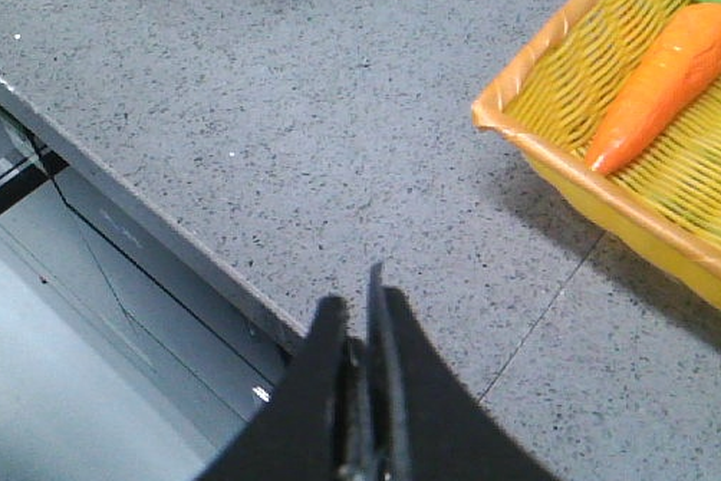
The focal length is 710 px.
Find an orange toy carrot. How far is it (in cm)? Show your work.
Pixel: (685, 59)
Endpoints: (662, 29), (720, 72)
Size in pixels = √((720 - 662)² + (72 - 29)²) = 72 px
Physical size ≈ 3.8 cm
Depth = focal length × physical size / size in pixels = 710 × 3.8 / 72 = 37.5 cm
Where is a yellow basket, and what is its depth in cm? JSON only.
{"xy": [714, 206], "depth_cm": 36.1}
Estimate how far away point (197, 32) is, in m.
0.440
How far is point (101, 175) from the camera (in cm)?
38.6
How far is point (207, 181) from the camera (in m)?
0.372
